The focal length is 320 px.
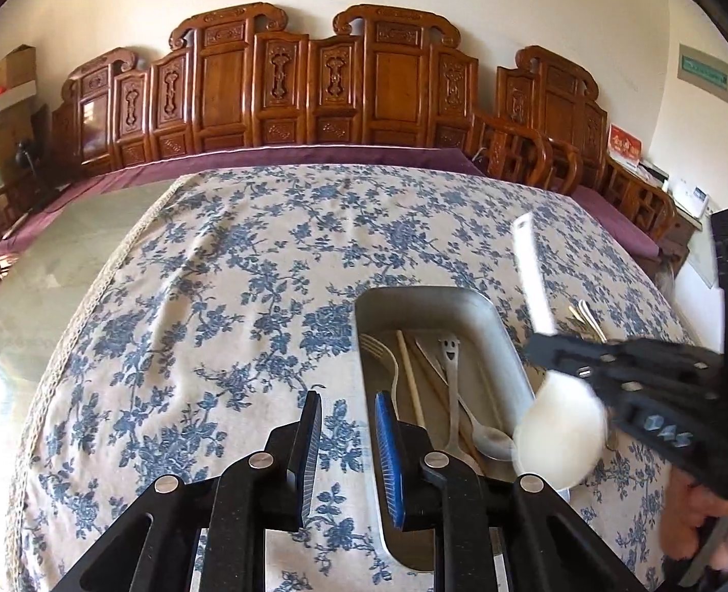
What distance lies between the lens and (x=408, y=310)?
0.277 m

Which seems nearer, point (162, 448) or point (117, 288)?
point (162, 448)

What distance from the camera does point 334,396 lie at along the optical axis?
24.0 cm

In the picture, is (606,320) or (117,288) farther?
(606,320)

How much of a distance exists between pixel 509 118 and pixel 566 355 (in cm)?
143.3

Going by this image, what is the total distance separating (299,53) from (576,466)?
141.5 cm

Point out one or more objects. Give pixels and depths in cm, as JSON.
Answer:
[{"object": "white ceramic spoon", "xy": [557, 442], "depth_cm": 13.2}, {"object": "smiley-face spoon", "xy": [450, 363], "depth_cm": 26.8}, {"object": "chopstick", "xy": [409, 373], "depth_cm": 25.8}, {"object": "metal spoon", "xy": [491, 437], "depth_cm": 21.3}, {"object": "fork", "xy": [383, 356], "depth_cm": 26.9}]

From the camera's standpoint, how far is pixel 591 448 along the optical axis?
0.119 meters

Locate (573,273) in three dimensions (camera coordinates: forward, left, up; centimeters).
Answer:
(41.7, -33.1, 4.3)

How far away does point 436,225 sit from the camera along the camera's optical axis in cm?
46.1

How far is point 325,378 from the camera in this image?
0.252 m

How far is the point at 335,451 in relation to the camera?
0.675 ft

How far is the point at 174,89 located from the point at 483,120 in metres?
1.287

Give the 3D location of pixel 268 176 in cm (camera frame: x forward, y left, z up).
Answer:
(57.3, 18.5, 24.1)

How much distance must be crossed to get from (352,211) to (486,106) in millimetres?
1156

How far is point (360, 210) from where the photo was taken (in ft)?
1.558

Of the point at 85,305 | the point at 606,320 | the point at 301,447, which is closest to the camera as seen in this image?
the point at 301,447

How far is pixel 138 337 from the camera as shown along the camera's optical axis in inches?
10.31
